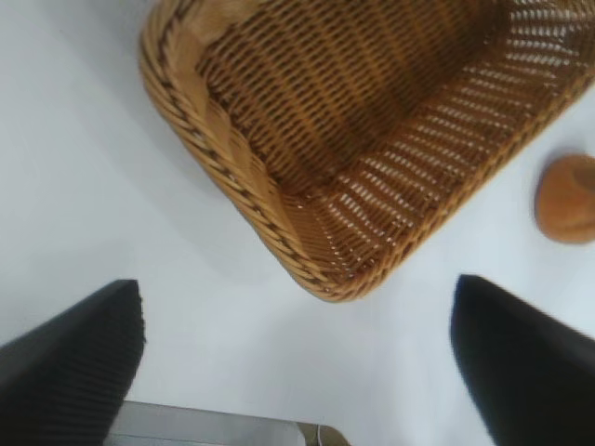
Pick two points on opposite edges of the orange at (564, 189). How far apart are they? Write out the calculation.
Real size ≈ 9.6 cm
Endpoints: (564, 151), (564, 242)
Apparent size = 242 - 151 = 91 px
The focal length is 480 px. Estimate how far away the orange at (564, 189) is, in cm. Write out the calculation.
Distance from the camera = focal length × real size / apparent size = 480 × 9.6 / 91 = 50.6 cm
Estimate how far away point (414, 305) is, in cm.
47.4
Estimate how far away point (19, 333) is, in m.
0.300
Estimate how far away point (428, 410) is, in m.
0.532
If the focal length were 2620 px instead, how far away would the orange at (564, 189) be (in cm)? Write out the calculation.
Distance from the camera = focal length × real size / apparent size = 2620 × 9.6 / 91 = 276.4 cm
